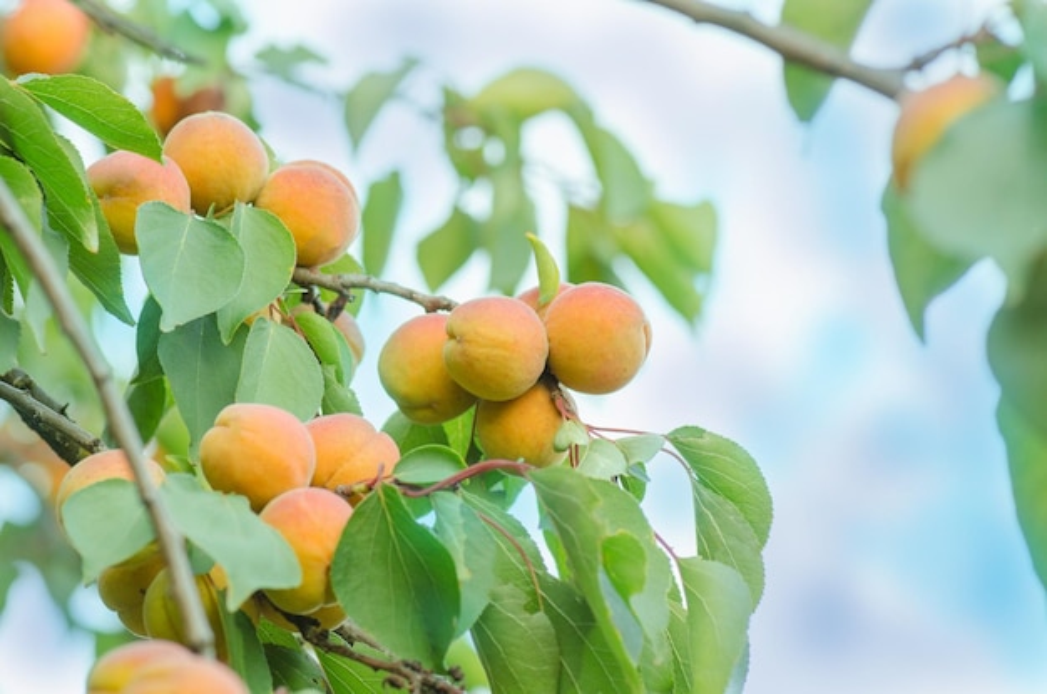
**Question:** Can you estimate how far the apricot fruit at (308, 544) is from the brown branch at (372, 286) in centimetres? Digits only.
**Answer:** 21.6

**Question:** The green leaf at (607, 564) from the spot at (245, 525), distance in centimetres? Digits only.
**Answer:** 13.4

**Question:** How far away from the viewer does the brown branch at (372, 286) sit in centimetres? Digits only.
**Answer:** 95.3

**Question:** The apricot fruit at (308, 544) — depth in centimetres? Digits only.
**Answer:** 75.8

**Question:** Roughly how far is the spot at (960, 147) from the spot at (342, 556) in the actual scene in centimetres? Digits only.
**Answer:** 27.2

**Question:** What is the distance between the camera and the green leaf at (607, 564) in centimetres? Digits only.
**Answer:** 77.5

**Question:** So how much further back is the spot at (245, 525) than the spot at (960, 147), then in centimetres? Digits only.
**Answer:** 11.5

